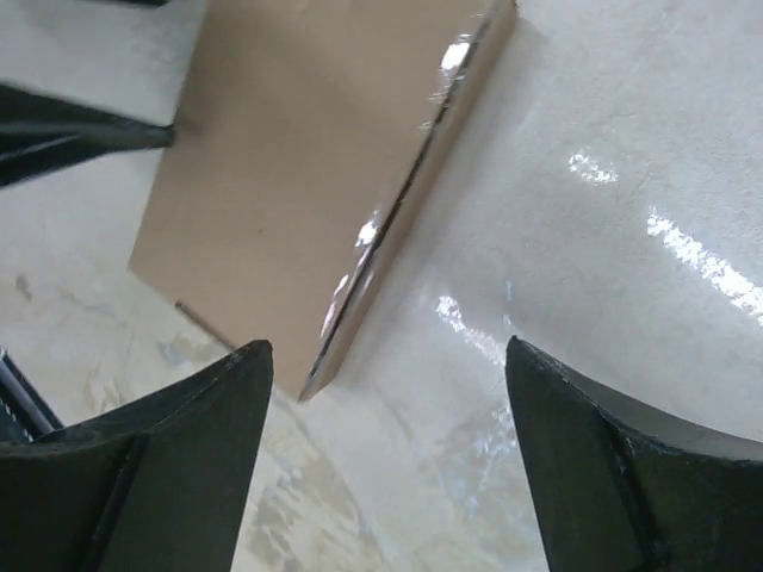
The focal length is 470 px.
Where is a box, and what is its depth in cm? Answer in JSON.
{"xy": [322, 116], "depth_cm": 20.2}
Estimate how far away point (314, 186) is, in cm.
20.9
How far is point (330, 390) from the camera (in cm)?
26.5
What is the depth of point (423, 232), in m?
0.228
